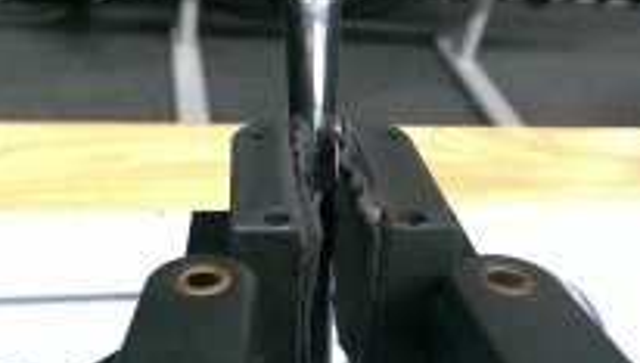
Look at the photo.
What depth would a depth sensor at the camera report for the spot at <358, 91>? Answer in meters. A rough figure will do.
approximately 1.63 m
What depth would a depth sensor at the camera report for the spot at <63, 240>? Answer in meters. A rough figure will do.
approximately 0.26 m
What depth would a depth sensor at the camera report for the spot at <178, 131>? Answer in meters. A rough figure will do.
approximately 0.37 m
